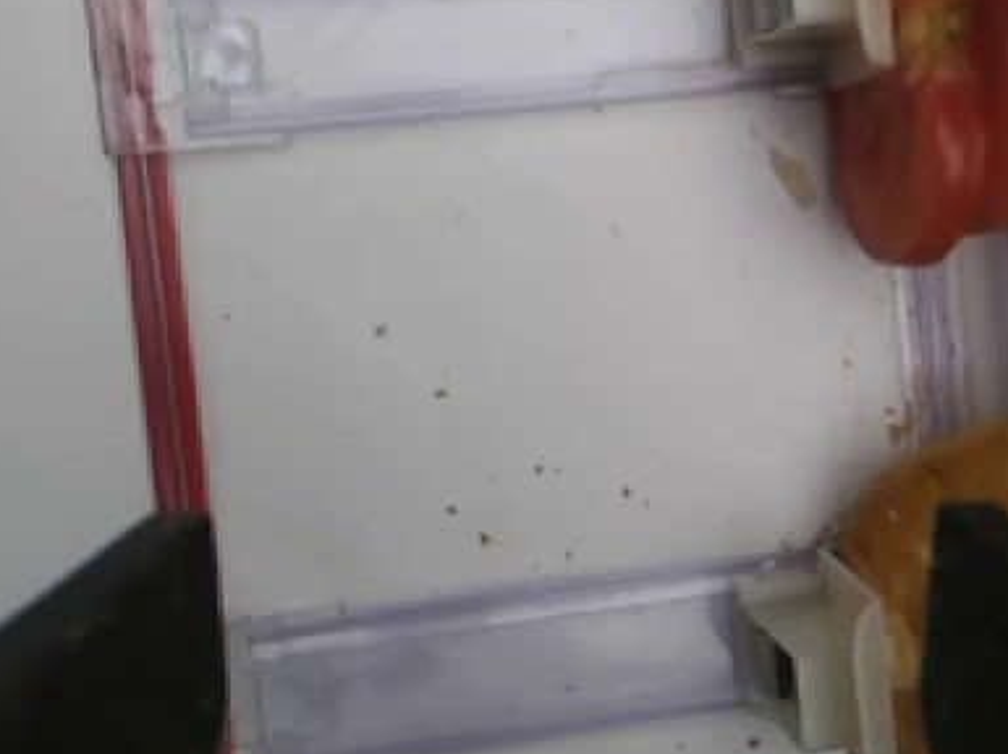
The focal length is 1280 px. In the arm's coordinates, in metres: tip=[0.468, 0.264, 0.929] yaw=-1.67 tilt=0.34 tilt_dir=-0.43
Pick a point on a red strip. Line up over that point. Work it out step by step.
Red strip: at (174, 441)
Going straight down, the gripper lands at: (483, 394)
Error right in the image ≈ -0.065 m
Error up in the image ≈ -0.009 m
Image right, in the arm's axes = (cos(yaw), sin(yaw)) = (cos(-1.67), sin(-1.67)) = (-0.099, -0.995)
Image up, in the arm's axes = (-sin(yaw), cos(yaw)) = (0.995, -0.099)
Move = error right × image right + error up × image up = -0.065 × (-0.099, -0.995) + (-0.009) × (0.995, -0.099) = (-0.003, 0.066) m
New position = tip + move = (0.468, 0.264) + (-0.003, 0.066) = (0.465, 0.330) m
Distance to move = √((-0.003)² + 0.066²) = 0.066 m
Already lined up (within 0.02 m)? 0.066 ≥ 0.02, so no
